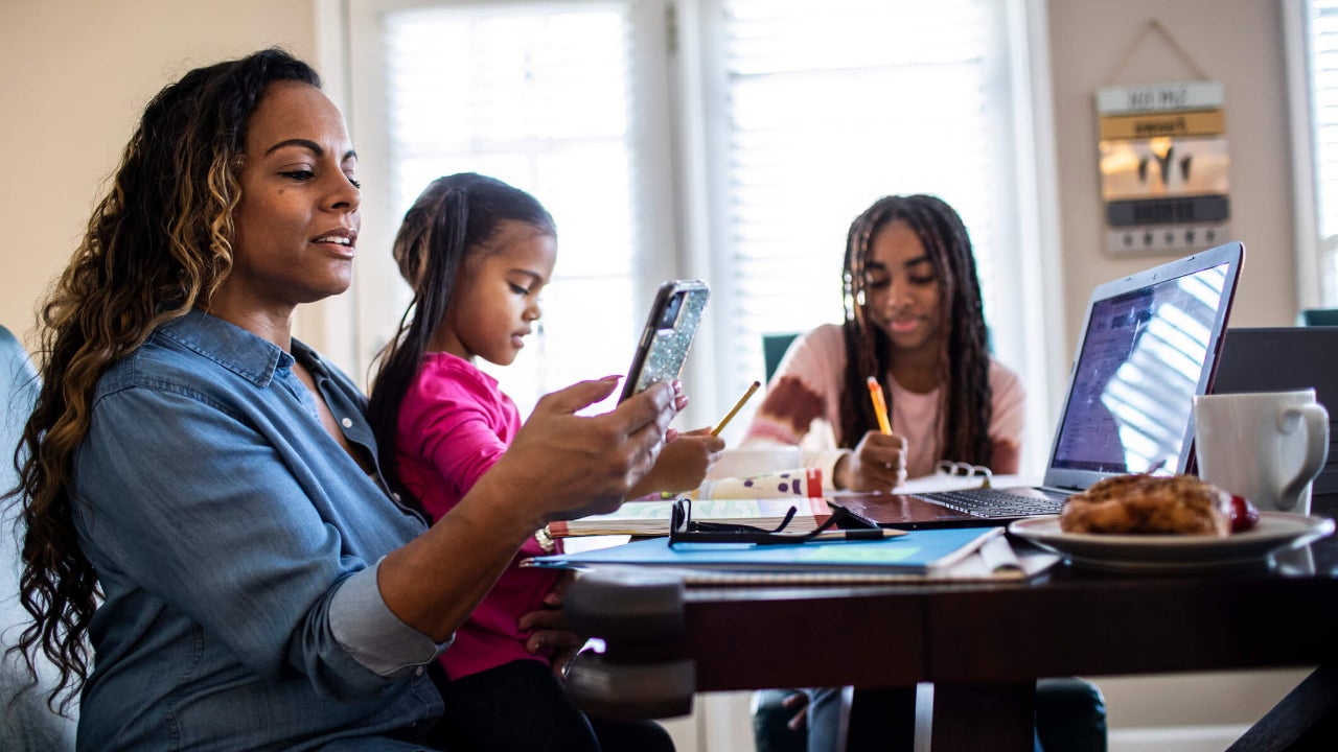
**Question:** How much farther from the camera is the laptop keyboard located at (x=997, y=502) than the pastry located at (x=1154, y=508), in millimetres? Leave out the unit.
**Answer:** 418

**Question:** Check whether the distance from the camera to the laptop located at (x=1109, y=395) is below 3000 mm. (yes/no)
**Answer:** yes

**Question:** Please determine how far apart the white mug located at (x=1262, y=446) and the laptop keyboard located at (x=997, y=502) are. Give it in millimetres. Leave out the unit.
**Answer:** 303

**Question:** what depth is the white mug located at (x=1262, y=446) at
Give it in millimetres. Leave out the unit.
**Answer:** 933

